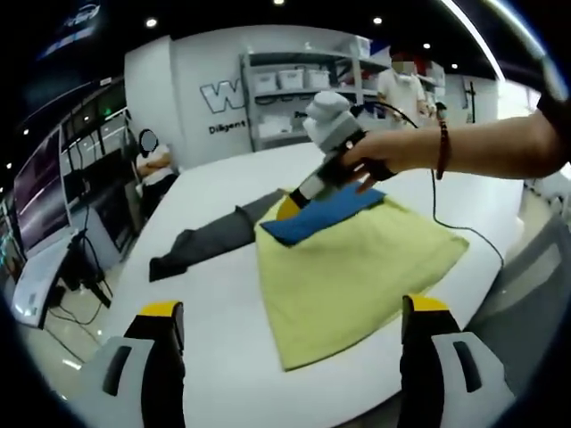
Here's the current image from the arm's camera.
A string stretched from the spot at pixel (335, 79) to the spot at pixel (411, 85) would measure 1781 millimetres.
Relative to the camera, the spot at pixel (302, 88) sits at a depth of 1913 millimetres.
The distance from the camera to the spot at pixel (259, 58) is 1781 millimetres.
